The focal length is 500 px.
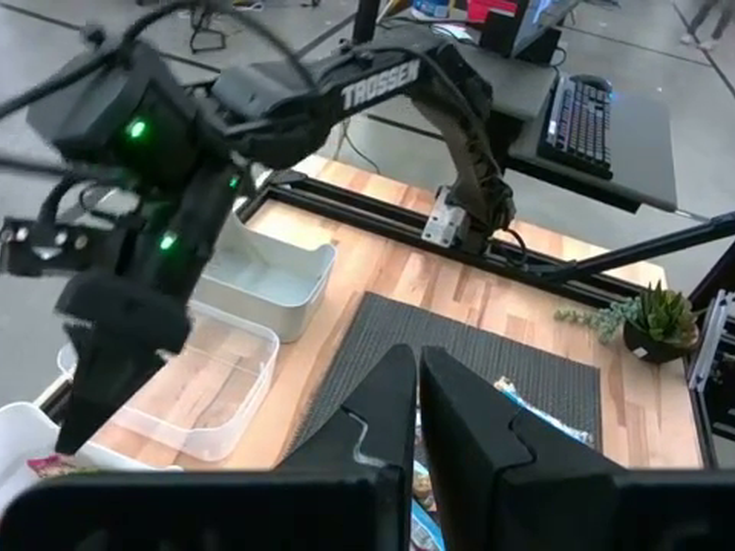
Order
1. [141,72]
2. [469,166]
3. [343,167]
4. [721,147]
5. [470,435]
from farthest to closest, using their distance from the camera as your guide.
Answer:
[721,147] → [343,167] → [469,166] → [141,72] → [470,435]

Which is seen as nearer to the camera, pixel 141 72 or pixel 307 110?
pixel 141 72

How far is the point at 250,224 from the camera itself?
0.819m

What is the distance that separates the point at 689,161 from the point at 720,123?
0.914 m

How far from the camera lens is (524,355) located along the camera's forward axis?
0.700m

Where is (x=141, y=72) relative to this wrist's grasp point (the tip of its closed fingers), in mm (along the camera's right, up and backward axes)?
(-134, 131, -162)

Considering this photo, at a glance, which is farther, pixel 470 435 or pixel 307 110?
pixel 307 110

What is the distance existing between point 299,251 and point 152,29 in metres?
3.366

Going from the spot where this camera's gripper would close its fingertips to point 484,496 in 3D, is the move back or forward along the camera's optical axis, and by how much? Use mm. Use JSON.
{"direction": "back", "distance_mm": 46}

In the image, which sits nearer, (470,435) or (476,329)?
(470,435)

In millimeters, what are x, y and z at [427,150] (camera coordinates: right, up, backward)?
(338, 698, -2781)

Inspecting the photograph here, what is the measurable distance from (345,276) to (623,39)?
5.352 meters

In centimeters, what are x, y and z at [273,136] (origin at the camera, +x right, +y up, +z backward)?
(-6.5, 9.5, -34.2)

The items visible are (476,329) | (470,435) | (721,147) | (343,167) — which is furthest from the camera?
(721,147)

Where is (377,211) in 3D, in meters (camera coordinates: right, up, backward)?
(0.017, 0.113, -0.884)

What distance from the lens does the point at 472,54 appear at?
1165 mm

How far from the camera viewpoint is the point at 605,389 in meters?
0.679

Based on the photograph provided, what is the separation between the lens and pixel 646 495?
3.5 centimetres

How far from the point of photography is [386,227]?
0.847 metres

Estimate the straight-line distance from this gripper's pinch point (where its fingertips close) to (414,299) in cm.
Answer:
64.5

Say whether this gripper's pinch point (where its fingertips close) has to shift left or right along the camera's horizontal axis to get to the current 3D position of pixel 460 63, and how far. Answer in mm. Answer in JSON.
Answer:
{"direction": "right", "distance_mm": 76}

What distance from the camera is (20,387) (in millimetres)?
1443

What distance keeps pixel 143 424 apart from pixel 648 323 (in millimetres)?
658

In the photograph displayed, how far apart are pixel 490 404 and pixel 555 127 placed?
108.6 cm

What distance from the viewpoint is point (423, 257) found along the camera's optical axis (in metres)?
0.825

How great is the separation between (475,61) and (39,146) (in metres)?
2.119

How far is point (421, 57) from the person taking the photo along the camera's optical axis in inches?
17.27
